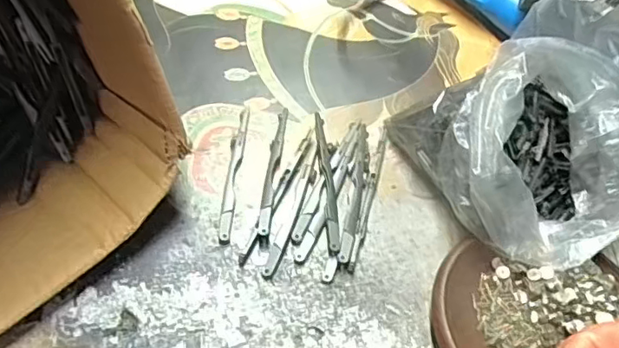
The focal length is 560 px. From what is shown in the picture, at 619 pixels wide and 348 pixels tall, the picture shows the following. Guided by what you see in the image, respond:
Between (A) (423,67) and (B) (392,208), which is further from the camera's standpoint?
(A) (423,67)

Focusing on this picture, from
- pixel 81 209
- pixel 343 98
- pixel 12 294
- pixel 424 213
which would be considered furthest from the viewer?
pixel 343 98

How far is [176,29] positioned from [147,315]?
222 millimetres

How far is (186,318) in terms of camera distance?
30.1 cm

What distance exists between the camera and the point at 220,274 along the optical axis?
31.6cm

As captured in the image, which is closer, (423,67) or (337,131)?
(337,131)

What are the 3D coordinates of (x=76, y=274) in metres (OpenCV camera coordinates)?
(-0.121, 0.052, 0.290)

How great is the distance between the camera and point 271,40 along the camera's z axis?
423mm

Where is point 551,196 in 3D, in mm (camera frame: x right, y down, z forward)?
(143, 13, 329)

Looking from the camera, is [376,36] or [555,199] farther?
[376,36]

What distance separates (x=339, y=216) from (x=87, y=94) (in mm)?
167

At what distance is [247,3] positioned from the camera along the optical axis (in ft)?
1.45

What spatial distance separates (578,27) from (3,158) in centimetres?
34.6

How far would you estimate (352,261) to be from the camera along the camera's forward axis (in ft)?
1.05

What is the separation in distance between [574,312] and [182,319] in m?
0.21

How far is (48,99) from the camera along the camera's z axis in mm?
325

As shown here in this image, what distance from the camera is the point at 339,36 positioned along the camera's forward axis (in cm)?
42.8

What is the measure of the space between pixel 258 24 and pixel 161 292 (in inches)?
8.77

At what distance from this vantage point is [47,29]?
30.8 cm

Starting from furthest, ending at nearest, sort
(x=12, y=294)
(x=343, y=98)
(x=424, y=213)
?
(x=343, y=98)
(x=424, y=213)
(x=12, y=294)

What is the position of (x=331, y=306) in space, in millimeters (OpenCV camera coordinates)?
(12, 74, 309)

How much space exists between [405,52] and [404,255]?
0.17 metres

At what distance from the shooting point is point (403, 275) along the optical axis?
321 millimetres
